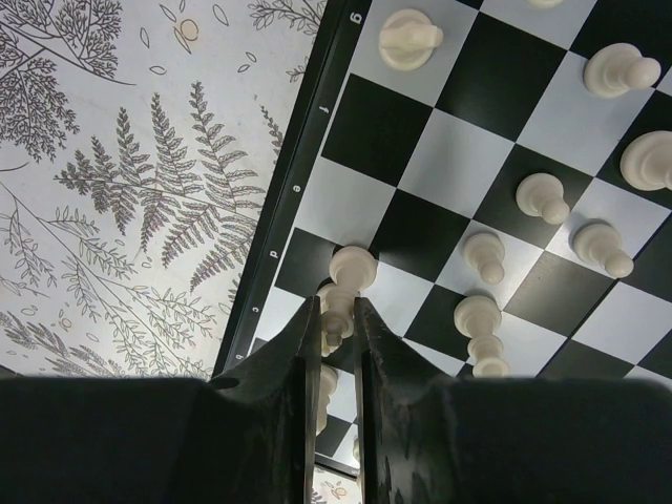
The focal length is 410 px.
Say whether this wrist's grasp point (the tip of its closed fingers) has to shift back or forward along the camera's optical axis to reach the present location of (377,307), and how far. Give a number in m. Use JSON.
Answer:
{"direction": "forward", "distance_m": 0.034}

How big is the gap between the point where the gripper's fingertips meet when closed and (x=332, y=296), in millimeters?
8

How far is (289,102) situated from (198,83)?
0.125 feet

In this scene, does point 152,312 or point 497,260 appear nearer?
point 497,260

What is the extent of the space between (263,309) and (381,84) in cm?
11.0

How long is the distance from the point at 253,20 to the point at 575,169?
0.429 ft

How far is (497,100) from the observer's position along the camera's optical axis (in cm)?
14.0

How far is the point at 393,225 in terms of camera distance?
0.165 metres

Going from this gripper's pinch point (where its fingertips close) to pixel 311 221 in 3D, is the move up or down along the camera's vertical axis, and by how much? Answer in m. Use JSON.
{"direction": "up", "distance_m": 0.034}

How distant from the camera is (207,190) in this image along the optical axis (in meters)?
0.187

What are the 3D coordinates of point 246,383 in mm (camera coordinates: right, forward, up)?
(-17, 74, -23)

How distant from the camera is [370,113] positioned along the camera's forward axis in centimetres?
14.7

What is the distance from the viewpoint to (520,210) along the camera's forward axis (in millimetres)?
155

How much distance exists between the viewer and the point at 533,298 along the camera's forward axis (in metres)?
0.170

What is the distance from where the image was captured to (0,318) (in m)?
0.242

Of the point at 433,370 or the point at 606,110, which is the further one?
the point at 606,110

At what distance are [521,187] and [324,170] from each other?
0.072 meters

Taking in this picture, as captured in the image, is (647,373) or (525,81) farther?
(647,373)

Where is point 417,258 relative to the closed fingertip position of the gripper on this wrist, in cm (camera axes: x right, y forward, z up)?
(3.4, 2.0, 1.8)

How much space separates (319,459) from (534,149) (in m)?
0.195

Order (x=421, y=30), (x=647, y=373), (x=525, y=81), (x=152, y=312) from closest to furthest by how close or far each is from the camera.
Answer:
1. (x=421, y=30)
2. (x=525, y=81)
3. (x=647, y=373)
4. (x=152, y=312)

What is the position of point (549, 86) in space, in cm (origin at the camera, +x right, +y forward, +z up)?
(7.0, 13.6, 5.7)

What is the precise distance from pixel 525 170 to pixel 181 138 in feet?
0.463

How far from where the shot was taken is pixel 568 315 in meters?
0.171

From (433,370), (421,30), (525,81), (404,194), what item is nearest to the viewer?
(433,370)

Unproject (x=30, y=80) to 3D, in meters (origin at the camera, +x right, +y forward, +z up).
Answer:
(-0.134, 0.176, 0.076)

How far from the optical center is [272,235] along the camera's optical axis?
17.5cm
